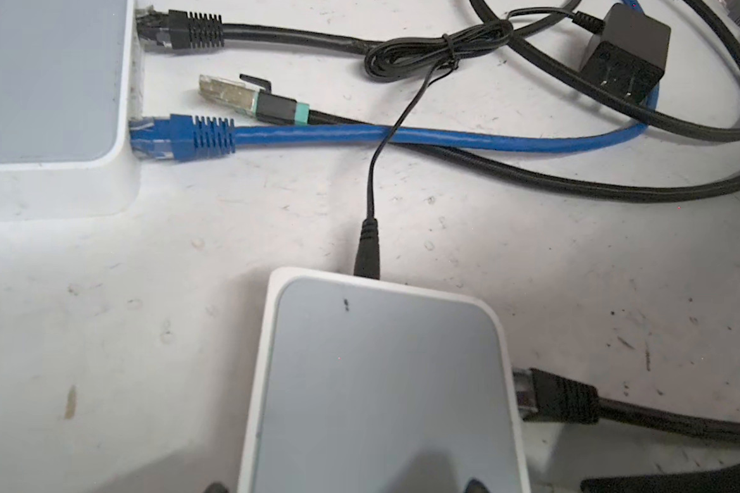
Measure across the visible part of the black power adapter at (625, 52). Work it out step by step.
Real span: about 3.7 cm
Endpoints: (598, 38), (664, 72)
Apparent span = sqrt((664 - 598)^2 + (72 - 38)^2) = 74 px
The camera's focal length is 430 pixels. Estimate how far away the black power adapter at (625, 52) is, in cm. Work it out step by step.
Depth = focal length * real span / apparent span = 430 * 3.7 / 74 = 21.5 cm
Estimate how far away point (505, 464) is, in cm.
10.4
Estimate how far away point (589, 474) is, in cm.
13.1
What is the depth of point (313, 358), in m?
0.105
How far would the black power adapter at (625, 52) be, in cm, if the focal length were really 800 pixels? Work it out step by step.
Depth = focal length * real span / apparent span = 800 * 3.7 / 74 = 40.0 cm
